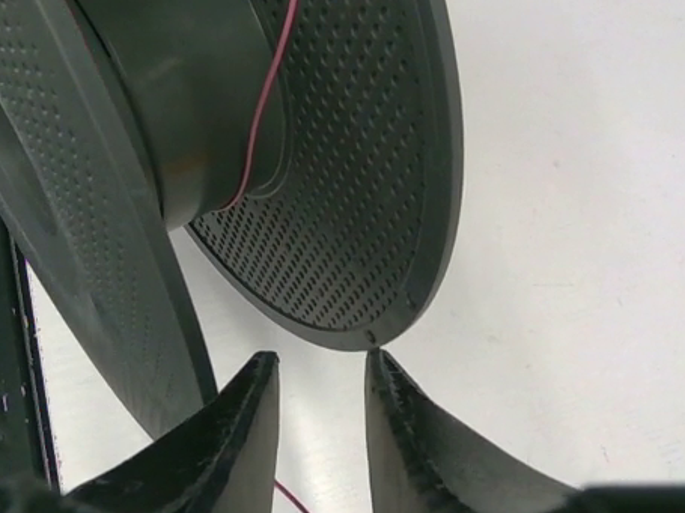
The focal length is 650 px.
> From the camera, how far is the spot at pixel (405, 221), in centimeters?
14.3 centimeters
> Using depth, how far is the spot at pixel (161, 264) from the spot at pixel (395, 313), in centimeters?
7.0 centimeters
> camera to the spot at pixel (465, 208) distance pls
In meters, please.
0.375 meters
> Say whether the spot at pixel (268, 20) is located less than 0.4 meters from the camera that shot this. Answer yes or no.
yes
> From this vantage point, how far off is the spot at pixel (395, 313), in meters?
0.166 meters
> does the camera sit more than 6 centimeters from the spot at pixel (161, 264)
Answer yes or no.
yes
